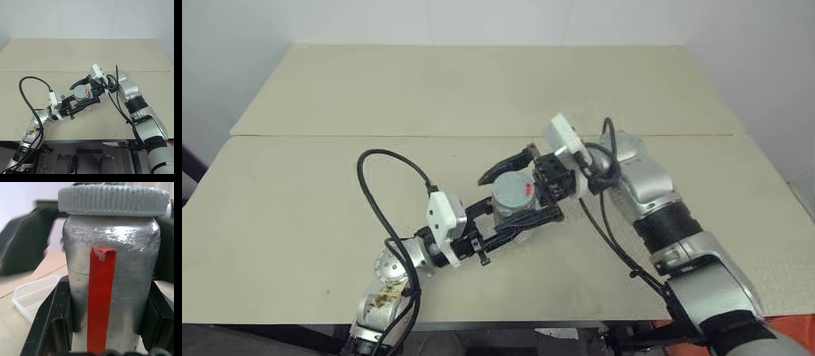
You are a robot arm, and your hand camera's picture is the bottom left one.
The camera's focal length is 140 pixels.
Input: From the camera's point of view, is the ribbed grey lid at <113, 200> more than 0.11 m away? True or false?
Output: False.
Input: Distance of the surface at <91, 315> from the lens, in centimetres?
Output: I'd say 6.3 cm.
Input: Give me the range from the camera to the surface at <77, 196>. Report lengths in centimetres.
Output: I'd estimate 5.5 cm.
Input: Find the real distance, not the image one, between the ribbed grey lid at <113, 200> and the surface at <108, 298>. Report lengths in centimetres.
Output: That's roughly 3.8 cm.
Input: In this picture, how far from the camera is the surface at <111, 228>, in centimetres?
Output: 5.5 cm.
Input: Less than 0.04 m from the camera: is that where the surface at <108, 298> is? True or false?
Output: False.
